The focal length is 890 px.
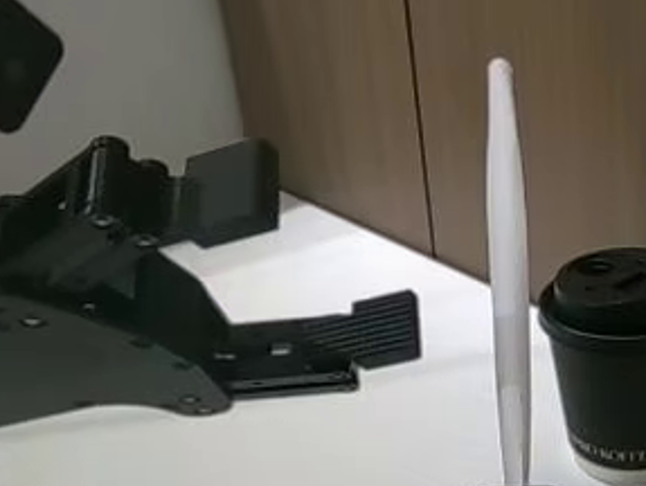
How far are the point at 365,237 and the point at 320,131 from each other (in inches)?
4.79

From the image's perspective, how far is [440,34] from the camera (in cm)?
65.1

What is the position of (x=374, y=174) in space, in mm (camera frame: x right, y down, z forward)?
(48, -60, 802)

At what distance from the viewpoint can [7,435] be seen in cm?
60.3

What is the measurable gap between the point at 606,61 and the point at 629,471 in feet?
0.78

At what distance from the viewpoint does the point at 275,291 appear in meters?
0.74

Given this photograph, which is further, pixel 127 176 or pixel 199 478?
pixel 199 478

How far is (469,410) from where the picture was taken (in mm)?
527

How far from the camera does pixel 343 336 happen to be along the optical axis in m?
0.25

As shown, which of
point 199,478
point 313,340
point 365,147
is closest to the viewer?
point 313,340

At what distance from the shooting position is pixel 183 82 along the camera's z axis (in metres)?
1.00

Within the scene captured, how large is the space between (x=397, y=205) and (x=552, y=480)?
0.37m

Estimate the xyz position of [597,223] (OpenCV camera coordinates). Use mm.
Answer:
(178, -13, 559)

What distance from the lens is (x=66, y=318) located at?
8.67 inches

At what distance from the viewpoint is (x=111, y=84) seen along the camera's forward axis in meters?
0.97

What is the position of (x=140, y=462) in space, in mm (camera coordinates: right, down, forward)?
(-108, 132, 544)

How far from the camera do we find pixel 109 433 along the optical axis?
22.88 inches

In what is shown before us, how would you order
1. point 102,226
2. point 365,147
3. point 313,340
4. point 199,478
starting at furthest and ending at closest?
1. point 365,147
2. point 199,478
3. point 313,340
4. point 102,226

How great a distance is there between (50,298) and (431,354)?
41.0 centimetres

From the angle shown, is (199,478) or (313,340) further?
(199,478)

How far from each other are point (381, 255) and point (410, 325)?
0.53 m

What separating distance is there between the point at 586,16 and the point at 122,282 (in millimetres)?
379
